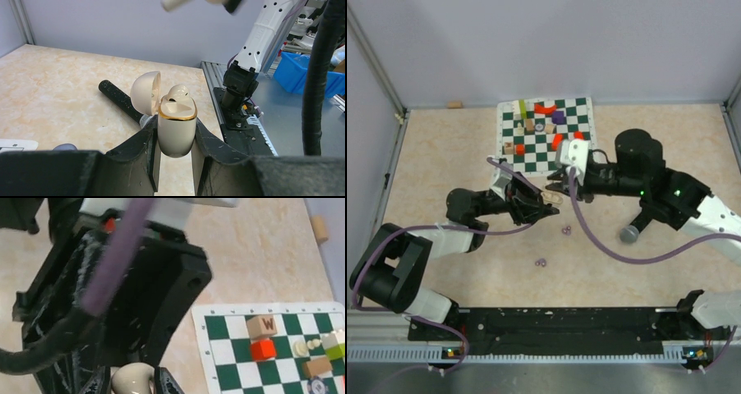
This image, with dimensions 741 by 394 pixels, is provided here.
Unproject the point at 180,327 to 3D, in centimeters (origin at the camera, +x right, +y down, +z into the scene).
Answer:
(1.1, 4.5, 55.1)

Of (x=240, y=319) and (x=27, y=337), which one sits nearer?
(x=27, y=337)

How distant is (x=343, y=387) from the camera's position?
0.642m

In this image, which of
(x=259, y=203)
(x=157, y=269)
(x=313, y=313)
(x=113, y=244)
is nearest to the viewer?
(x=113, y=244)

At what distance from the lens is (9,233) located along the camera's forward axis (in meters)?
0.491

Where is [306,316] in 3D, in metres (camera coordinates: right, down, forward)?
(0.224, 0.036, 0.669)

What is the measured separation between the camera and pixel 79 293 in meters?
0.180

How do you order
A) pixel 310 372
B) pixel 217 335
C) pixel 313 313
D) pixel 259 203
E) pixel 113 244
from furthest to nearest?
pixel 259 203, pixel 313 313, pixel 310 372, pixel 217 335, pixel 113 244

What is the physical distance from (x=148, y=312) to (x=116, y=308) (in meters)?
0.023

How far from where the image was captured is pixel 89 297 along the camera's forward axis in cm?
10.7

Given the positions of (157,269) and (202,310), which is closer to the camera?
(157,269)

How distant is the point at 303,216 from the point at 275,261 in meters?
0.151

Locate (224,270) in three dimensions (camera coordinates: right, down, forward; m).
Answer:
(0.082, -0.039, 0.632)

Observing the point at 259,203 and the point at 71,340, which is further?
the point at 259,203

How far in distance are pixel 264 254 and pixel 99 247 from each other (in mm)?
554

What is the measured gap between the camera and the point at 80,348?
19.1cm

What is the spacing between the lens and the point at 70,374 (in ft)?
0.639

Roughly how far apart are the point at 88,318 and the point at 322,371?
583mm

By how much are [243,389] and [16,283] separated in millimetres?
341

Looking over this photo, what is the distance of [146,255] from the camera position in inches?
7.80

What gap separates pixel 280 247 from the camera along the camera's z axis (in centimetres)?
71.4

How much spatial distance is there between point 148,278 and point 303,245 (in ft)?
1.967

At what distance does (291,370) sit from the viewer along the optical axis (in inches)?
23.92
